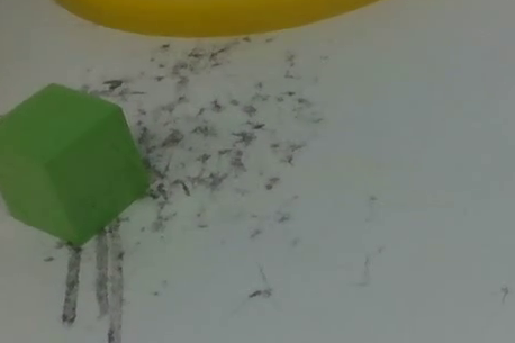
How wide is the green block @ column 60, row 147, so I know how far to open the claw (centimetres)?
5.0 centimetres

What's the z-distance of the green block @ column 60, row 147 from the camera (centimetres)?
31.7 centimetres

